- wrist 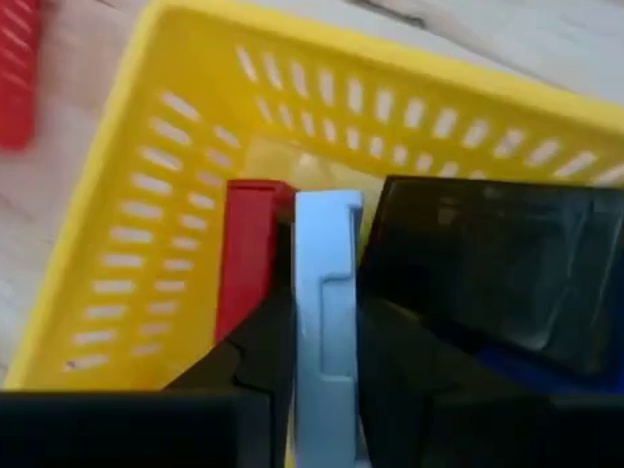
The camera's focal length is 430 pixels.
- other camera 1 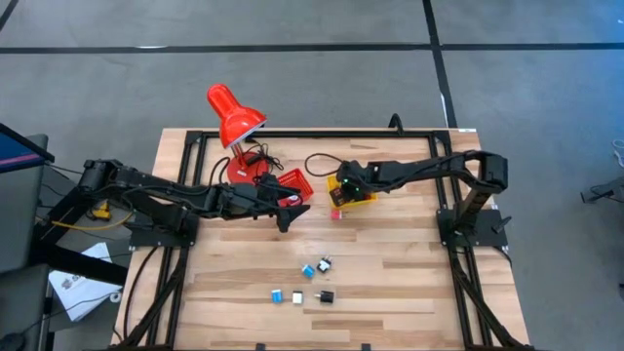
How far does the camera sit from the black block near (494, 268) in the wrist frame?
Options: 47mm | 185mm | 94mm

94mm

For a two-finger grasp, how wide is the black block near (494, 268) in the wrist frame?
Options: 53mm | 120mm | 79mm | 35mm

35mm

